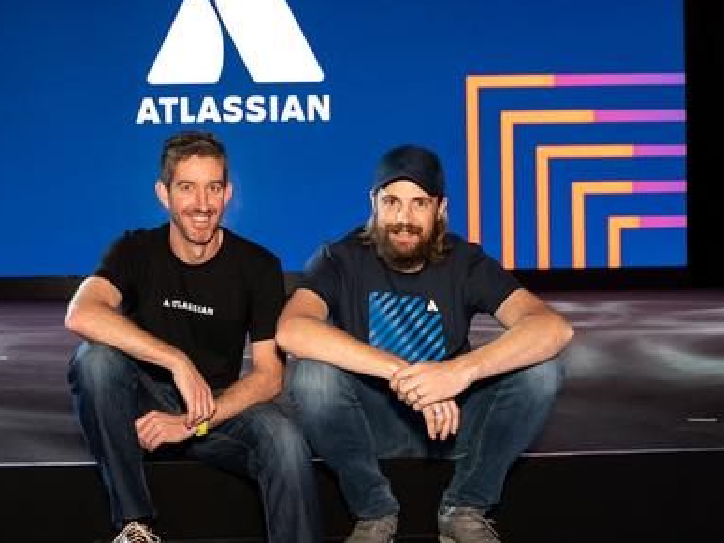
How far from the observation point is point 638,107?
272 inches

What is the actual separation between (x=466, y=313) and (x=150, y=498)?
0.73 m

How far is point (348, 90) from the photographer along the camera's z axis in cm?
682

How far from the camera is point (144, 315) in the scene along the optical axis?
2499 millimetres

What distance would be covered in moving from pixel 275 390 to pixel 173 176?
18.0 inches

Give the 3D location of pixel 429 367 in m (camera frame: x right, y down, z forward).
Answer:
(0.12, 0.18, 2.32)

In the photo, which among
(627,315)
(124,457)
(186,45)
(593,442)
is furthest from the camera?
(186,45)

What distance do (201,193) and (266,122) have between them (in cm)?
440

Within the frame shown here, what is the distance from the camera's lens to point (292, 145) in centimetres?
680

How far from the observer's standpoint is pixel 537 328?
2.39 m

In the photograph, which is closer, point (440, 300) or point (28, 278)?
point (440, 300)

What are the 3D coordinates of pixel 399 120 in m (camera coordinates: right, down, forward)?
(0.20, -0.81, 6.84)

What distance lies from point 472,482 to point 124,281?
777mm

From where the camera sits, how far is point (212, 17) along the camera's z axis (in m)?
6.72

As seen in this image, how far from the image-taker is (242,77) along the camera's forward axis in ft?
22.0

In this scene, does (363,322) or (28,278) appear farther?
(28,278)

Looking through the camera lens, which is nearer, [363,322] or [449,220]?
[363,322]

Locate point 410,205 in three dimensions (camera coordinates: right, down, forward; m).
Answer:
(0.09, -0.13, 2.48)

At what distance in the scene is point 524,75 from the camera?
687cm

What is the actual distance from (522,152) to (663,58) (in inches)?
36.2

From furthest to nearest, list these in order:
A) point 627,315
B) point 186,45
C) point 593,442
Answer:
point 186,45 > point 627,315 > point 593,442

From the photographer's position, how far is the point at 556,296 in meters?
6.73

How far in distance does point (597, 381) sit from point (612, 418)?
2.24ft
